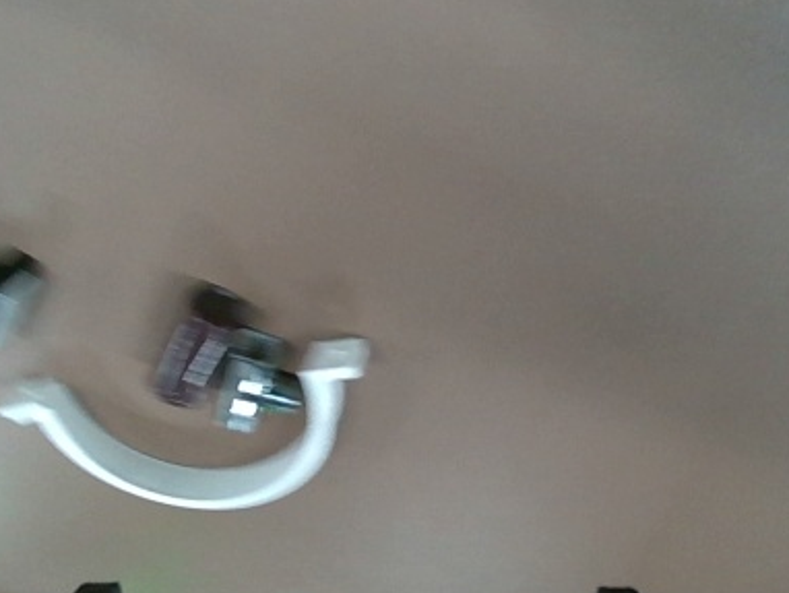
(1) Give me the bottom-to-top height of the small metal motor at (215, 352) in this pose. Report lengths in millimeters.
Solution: It stands 25 millimetres high.
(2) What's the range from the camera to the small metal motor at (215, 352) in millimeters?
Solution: Roughly 390 millimetres.
